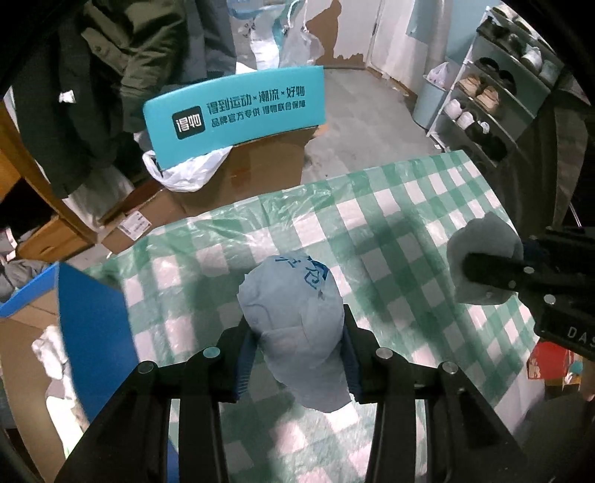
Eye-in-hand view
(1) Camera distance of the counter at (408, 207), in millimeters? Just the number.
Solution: 294
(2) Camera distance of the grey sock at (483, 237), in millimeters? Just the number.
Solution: 101
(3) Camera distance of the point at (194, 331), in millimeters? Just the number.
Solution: 201
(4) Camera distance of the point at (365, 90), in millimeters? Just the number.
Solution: 1112
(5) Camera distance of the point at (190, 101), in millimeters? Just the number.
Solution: 285
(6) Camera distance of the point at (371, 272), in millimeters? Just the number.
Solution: 259
